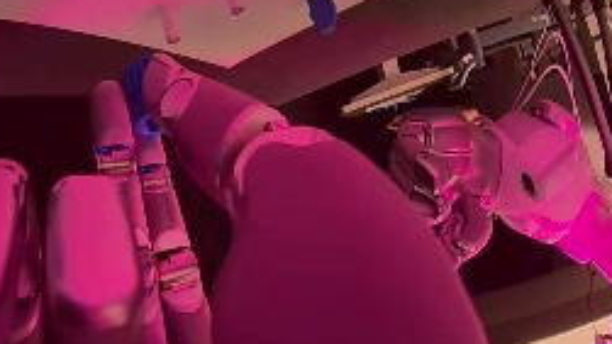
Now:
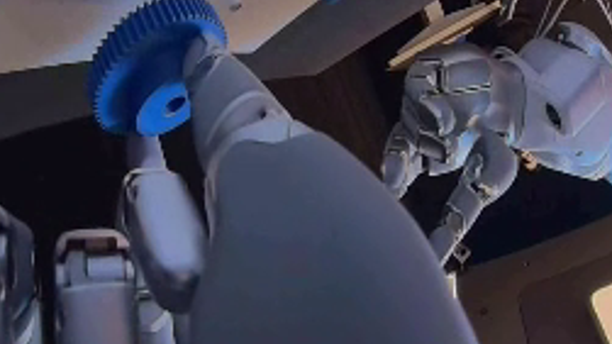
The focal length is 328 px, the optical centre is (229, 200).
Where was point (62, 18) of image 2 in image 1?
out of view
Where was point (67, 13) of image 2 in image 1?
out of view
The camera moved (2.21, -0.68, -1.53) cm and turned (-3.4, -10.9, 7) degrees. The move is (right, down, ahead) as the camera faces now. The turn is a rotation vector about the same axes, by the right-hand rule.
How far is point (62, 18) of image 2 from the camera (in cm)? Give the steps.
In image 1: out of view, so can't triangulate
Depth by eye ≈ 13.8 cm
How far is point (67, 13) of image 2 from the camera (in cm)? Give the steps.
In image 1: out of view, so can't triangulate
Depth by eye ≈ 13.7 cm
